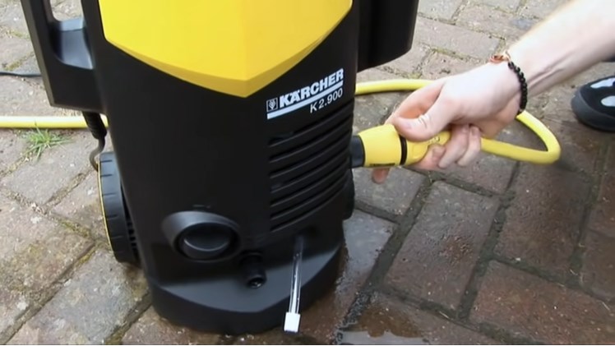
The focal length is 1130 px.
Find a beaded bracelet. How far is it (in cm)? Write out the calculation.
Position in the image: (518, 75)
Endpoints: (502, 53), (526, 104)
Size in pixels = sqrt((526 - 502)^2 + (104 - 53)^2) = 56 px
Actual size: about 7.0 cm
Depth = focal length * actual size / size in pixels = 1130 * 7.0 / 56 = 141.2 cm
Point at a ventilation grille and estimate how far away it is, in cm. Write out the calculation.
Position in the image: (308, 166)
Endpoints: (272, 230), (351, 103)
Size in pixels = sqrt((351 - 272)^2 + (230 - 103)^2) = 150 px
Actual size: about 17.3 cm
Depth = focal length * actual size / size in pixels = 1130 * 17.3 / 150 = 130.3 cm
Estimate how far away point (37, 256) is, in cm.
154.9
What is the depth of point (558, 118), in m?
1.813
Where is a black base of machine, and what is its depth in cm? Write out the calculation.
Position in the image: (222, 288)
Endpoints: (108, 241), (318, 297)
Size in pixels = sqrt((318 - 108)^2 + (297 - 241)^2) = 217 px
Actual size: about 27.5 cm
Depth = focal length * actual size / size in pixels = 1130 * 27.5 / 217 = 143.2 cm
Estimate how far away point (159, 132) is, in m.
1.220
